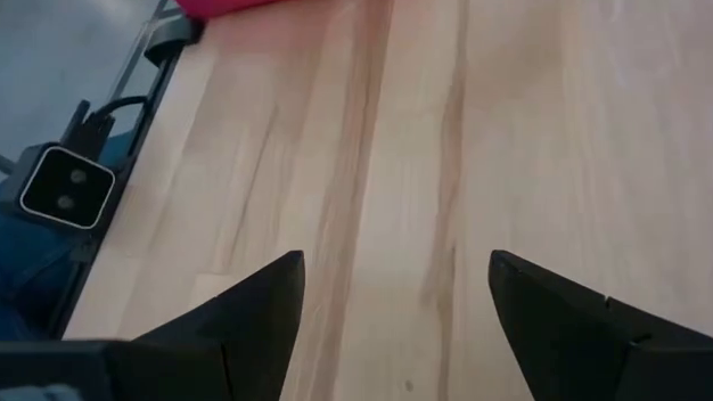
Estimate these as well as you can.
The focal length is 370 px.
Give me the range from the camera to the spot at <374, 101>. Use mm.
About 212 millimeters.
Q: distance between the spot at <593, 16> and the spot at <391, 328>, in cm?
About 18 centimeters.
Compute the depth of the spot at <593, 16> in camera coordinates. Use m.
About 0.18 meters.
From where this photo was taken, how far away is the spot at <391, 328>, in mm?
About 158 millimeters.
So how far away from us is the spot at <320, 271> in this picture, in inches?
About 7 inches.
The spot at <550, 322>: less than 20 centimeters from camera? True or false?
True.
